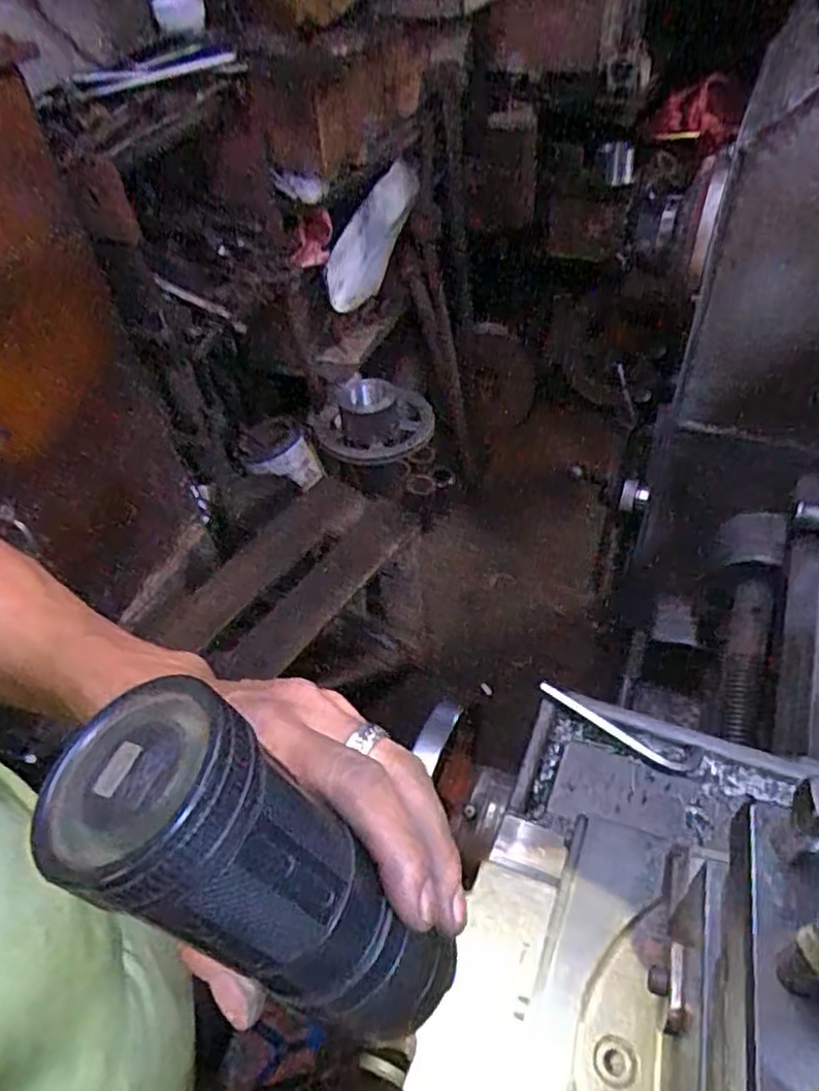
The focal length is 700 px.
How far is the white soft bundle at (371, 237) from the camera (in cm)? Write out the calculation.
Edges: (402, 159), (337, 313)
True size ≈ 37.3 cm
Size in the image = √((402 − 337)² + (313 − 159)²) = 167 px
Distance = focal length × true size / size in the image = 700 × 37.3 / 167 = 156.3 cm
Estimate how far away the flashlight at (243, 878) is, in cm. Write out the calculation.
Edges: (58, 756), (457, 964)
True size ≈ 12.7 cm
Size in the image = √((457 − 58)² + (964 − 756)²) = 450 px
Distance = focal length × true size / size in the image = 700 × 12.7 / 450 = 19.8 cm
